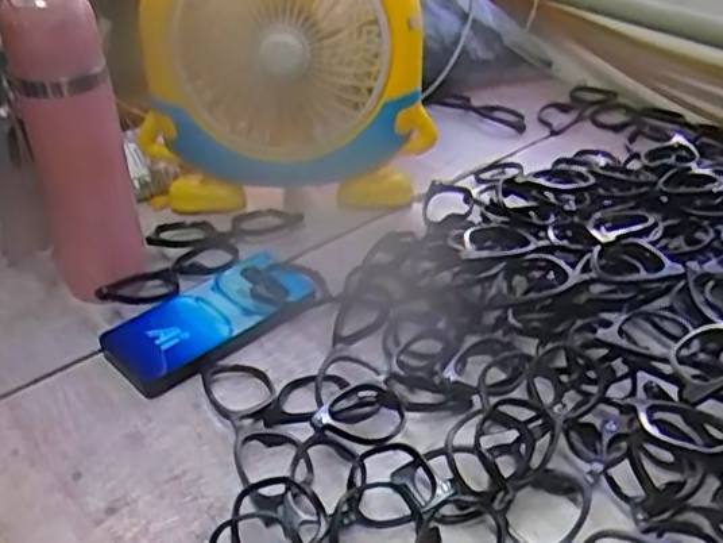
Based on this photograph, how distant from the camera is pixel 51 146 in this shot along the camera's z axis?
1.899 ft

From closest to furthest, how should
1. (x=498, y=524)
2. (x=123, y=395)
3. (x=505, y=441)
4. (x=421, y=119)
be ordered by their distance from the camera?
(x=498, y=524) < (x=505, y=441) < (x=123, y=395) < (x=421, y=119)

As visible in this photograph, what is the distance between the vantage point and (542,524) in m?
0.457

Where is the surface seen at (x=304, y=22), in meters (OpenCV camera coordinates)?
(-0.047, -0.206, 0.640)

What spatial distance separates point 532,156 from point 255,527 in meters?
0.536

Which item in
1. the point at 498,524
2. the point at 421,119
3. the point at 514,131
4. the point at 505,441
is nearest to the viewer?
the point at 498,524

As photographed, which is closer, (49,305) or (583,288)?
(583,288)

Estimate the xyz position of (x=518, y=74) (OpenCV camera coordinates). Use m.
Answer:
(0.199, -0.248, 0.977)

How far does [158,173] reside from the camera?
73.9cm

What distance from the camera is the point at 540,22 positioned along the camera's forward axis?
3.148 feet

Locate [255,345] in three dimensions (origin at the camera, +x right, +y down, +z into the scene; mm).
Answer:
(-80, 55, 581)

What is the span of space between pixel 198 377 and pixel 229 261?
0.490ft

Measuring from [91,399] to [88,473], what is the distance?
0.069 m

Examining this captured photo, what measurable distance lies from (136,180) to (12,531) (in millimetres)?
375

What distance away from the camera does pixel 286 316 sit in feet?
1.986

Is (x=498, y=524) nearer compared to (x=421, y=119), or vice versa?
(x=498, y=524)

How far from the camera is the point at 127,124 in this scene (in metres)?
0.803

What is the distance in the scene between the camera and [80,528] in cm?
45.9

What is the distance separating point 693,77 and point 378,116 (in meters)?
0.431

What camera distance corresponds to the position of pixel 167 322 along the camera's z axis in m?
0.581

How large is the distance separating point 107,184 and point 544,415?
0.399 m

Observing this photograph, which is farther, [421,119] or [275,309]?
[421,119]

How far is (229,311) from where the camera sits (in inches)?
23.56
